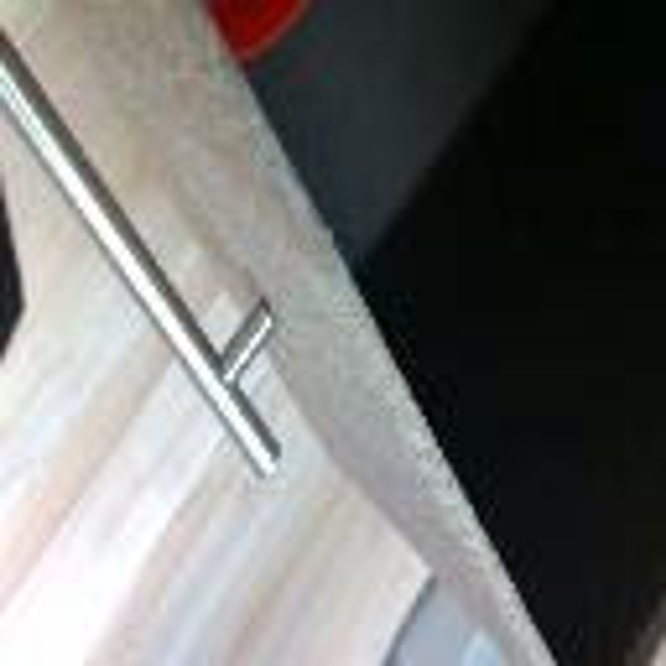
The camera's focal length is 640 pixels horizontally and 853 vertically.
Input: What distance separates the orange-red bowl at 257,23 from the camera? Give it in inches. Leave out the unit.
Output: 10.4
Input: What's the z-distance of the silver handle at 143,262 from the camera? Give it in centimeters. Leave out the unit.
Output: 21.4
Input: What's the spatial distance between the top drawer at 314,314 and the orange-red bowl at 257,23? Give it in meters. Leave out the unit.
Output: 0.131
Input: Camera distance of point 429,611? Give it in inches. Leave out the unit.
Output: 28.2
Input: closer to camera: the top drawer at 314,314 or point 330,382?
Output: top drawer at 314,314
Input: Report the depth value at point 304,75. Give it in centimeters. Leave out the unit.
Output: 32.3
